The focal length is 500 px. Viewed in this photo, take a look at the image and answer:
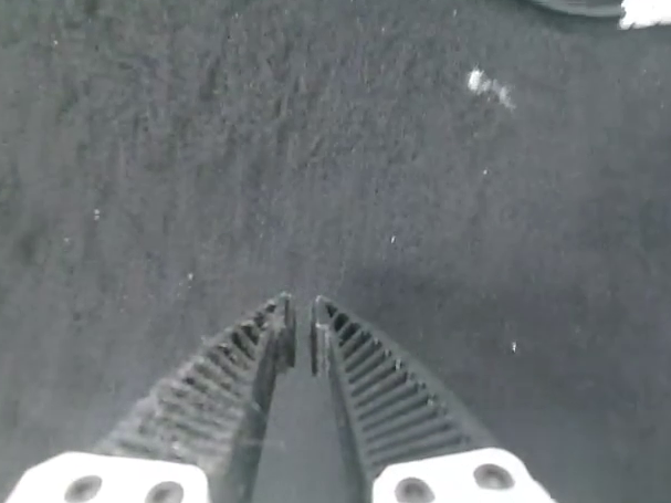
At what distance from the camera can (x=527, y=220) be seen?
15.0 centimetres

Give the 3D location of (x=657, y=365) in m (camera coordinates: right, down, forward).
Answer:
(0.094, 0.033, 0.148)

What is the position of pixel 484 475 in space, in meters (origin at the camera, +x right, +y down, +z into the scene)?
(0.023, 0.034, 0.078)

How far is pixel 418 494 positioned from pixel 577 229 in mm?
104

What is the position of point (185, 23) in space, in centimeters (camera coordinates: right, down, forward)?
(-4.6, -6.9, 15.2)

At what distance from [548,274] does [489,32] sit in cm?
7.5

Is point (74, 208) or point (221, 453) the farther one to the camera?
point (74, 208)

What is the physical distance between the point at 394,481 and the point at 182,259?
9.7 centimetres

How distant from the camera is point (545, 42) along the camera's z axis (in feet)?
0.498

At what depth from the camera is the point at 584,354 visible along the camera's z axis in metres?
0.148

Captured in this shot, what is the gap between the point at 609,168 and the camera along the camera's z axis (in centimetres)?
15.1

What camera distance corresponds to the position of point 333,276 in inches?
5.84

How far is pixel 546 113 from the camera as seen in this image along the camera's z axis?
15.1 cm

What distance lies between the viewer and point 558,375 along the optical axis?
0.484 feet

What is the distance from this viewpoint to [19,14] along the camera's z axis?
0.498 ft

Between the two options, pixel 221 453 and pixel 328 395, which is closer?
pixel 221 453

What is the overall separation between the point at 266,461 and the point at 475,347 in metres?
0.069

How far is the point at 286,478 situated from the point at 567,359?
0.088 m

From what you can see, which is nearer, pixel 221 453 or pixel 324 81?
pixel 221 453

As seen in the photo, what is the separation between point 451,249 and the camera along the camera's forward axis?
149mm
